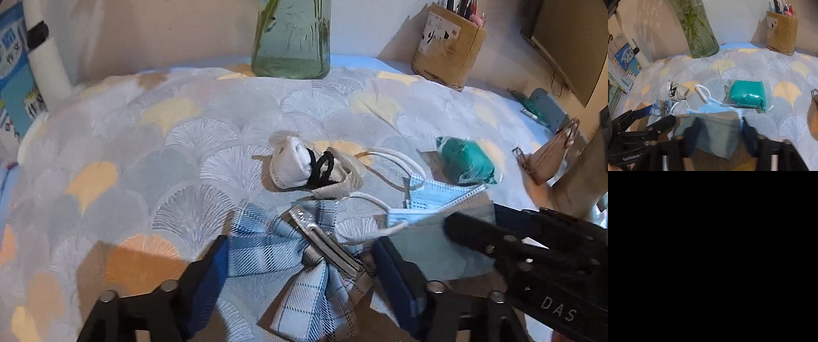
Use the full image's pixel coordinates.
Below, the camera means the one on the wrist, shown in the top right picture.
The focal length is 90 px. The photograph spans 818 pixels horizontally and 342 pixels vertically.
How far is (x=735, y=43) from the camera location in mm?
289

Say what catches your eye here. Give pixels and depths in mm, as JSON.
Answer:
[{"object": "pale blue face mask", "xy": [717, 124], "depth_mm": 114}]

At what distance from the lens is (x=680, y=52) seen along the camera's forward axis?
367 mm

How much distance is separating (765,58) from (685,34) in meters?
0.228

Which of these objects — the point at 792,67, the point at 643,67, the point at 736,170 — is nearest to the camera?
the point at 736,170

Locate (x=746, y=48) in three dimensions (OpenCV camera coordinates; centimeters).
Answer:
(9.3, -10.7, 23.8)

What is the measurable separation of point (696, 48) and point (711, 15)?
128 mm

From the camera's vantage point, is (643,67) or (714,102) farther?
(643,67)

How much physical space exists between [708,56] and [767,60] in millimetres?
164

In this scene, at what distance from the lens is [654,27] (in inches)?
11.19

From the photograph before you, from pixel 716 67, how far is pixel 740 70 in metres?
0.061

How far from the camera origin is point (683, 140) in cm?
6.8

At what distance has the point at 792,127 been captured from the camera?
3.31 inches

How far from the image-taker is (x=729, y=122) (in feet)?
0.366

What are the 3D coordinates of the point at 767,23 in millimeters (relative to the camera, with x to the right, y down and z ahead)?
(141, -173, 172)

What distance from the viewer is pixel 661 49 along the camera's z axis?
36.5 cm

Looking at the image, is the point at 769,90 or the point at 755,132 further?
the point at 769,90

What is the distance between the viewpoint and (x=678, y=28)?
0.977 feet
